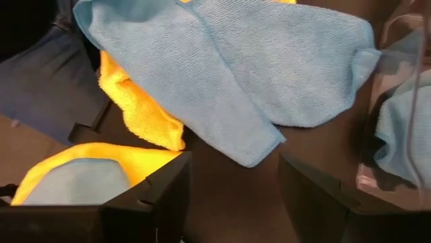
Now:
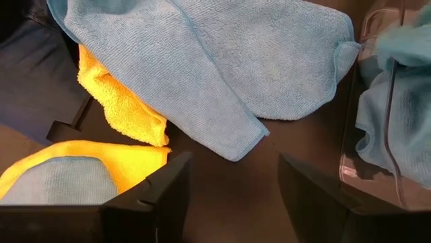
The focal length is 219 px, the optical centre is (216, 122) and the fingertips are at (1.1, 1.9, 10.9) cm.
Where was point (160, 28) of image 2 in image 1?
[180, 36]
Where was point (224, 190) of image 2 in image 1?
[238, 195]
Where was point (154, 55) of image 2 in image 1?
[173, 61]
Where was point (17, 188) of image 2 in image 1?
[40, 188]
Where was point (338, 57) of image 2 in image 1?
[356, 64]
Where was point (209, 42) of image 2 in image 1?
[227, 49]
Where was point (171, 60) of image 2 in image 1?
[189, 67]
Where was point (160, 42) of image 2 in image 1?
[180, 49]
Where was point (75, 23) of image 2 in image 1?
[99, 31]
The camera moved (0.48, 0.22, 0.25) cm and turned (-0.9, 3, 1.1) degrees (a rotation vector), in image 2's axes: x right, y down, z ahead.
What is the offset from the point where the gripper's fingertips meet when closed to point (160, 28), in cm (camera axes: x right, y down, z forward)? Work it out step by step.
Same point in image 1: (180, 36)
Lens distortion: small
Without the rotation = (180, 36) rotated by (0.9, -3, -1.1) degrees = (166, 32)
Parallax in x = 166 - 160 = 6 px, too small to triangulate
Depth by eye ≈ 20.1 cm
Right of the camera = (x - centre x) × depth / focal length = (160 - 216) × 20.1 / 219 = -5.1 cm
Down from the camera = (y - centre y) × depth / focal length = (28 - 122) × 20.1 / 219 = -8.6 cm
Offset = (right, down, depth) - fingertips = (-5.1, -8.6, 20.1) - (1.1, 1.9, 10.9) = (-6.2, -10.5, 9.2) cm
Would closing now pinch that exact spot? no
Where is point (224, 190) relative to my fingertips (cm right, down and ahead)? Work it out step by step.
Same point in image 1: (238, 195)
Lens distortion: small
Without the rotation = (238, 195) rotated by (0.9, -3, -1.1) degrees = (228, 191)
Parallax in x = 228 - 224 = 4 px, too small to triangulate
Depth by eye ≈ 24.4 cm
Right of the camera = (x - centre x) × depth / focal length = (224 - 216) × 24.4 / 219 = 0.9 cm
Down from the camera = (y - centre y) × depth / focal length = (190 - 122) × 24.4 / 219 = 7.6 cm
Offset = (right, down, depth) - fingertips = (0.9, 7.6, 24.4) - (1.1, 1.9, 10.9) = (-0.2, 5.7, 13.5) cm
Would closing now pinch that exact spot? no
